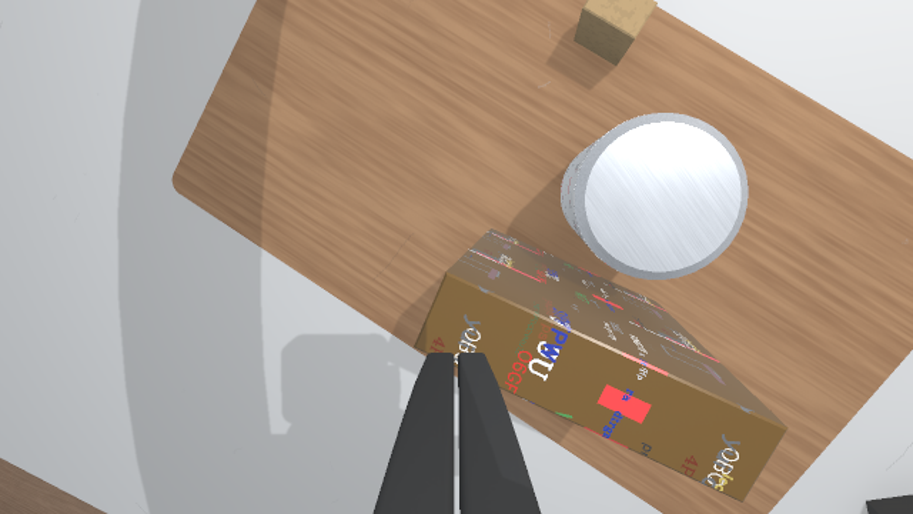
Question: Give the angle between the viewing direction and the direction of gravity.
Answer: 12 deg

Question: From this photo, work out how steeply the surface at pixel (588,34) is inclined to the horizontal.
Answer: 90 deg

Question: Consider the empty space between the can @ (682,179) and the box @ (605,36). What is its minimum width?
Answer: 4.3 centimeters

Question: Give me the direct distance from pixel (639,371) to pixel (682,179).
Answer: 8.2 centimeters

